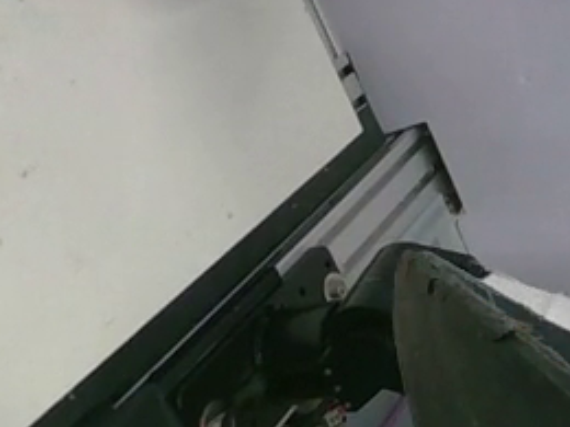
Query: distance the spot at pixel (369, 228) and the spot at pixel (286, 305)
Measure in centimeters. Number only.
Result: 16
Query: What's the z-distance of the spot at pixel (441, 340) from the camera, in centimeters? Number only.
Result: 13
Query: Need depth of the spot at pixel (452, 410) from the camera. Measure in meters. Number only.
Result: 0.13
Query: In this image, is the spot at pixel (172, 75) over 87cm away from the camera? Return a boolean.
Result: false
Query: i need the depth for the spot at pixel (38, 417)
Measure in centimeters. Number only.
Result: 51
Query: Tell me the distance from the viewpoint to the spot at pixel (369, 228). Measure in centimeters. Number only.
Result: 79
